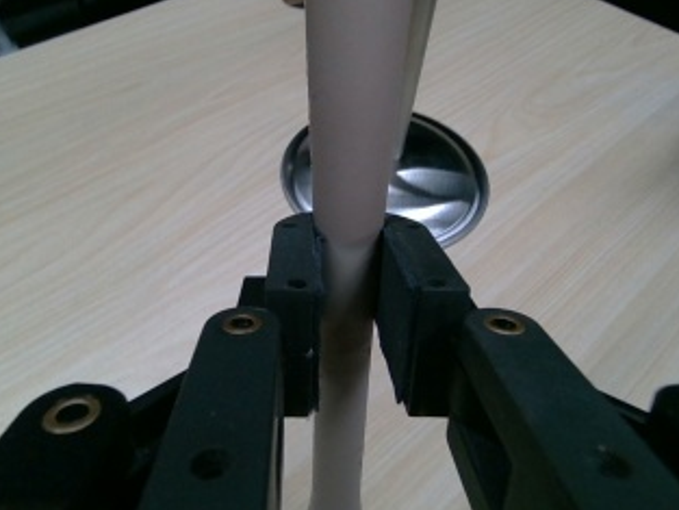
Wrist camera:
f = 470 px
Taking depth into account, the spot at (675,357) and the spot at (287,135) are 11.4 inches apart.
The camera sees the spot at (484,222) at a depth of 12.8 inches.
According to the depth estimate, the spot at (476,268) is 11.9 inches from the camera.
